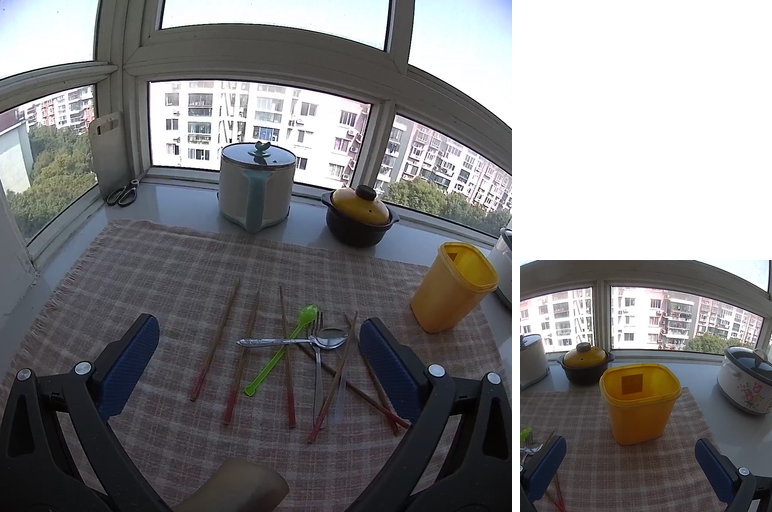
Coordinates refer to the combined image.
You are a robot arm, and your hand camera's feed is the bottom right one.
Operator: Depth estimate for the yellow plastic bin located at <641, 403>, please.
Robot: 24.3 centimetres
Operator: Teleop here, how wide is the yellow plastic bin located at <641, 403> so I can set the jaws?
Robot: 13.6 centimetres
